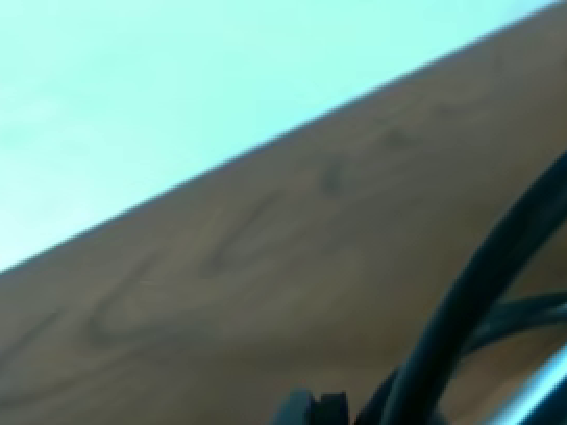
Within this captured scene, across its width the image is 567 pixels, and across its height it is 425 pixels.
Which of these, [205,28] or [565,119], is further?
[565,119]

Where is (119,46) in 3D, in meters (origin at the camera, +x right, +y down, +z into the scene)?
(-0.123, -0.127, 0.528)

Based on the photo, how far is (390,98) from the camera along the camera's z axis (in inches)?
28.58

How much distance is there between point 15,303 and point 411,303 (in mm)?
307

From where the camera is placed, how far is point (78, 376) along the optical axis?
1.636 ft

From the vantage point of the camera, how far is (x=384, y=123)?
695mm

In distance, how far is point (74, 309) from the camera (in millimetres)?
543

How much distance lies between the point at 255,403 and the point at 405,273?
161 millimetres

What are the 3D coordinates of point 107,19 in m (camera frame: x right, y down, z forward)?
(-0.128, -0.142, 0.511)

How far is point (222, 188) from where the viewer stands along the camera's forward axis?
634 millimetres

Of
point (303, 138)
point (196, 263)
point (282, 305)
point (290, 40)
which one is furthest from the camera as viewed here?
point (303, 138)

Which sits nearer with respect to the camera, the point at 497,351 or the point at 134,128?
the point at 497,351

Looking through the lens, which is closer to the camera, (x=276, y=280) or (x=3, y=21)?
(x=3, y=21)

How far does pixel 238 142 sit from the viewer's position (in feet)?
2.159

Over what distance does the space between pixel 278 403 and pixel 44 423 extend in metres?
0.154

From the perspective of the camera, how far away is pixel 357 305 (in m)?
0.527

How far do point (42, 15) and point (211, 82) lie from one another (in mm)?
157

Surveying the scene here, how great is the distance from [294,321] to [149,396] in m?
0.116

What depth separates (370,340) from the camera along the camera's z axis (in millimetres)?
502

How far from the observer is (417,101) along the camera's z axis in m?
0.720

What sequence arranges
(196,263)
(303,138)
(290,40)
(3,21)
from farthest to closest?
(303,138), (290,40), (196,263), (3,21)

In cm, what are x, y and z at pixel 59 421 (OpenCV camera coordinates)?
(-14.7, 13.9, 47.4)

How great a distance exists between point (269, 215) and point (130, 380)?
18.6cm
